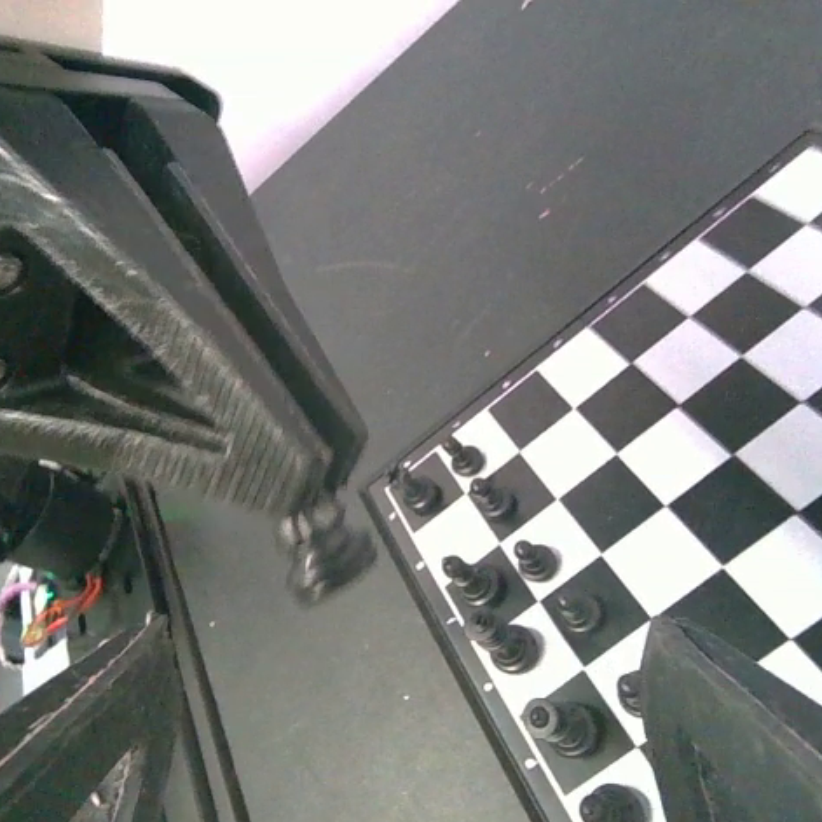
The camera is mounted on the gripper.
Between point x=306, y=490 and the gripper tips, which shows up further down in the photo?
the gripper tips

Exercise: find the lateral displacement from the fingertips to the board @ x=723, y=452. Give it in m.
0.125 metres right

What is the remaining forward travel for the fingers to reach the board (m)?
0.164 metres

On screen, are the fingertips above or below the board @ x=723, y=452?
below

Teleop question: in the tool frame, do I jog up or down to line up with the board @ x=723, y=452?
down

